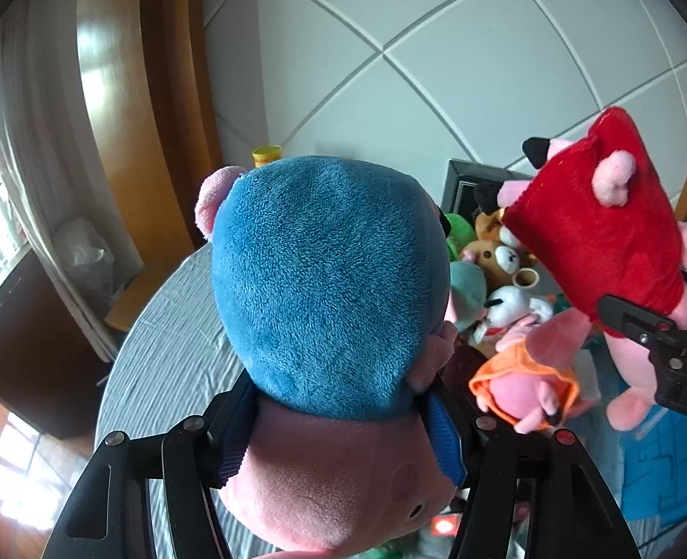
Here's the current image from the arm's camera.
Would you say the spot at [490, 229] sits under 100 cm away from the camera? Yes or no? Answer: yes
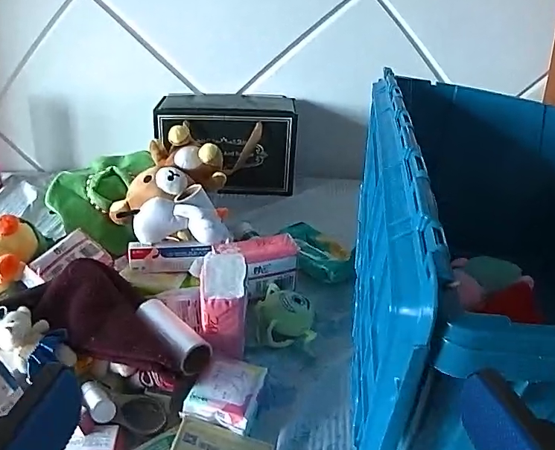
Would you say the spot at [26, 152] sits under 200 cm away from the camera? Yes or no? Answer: yes
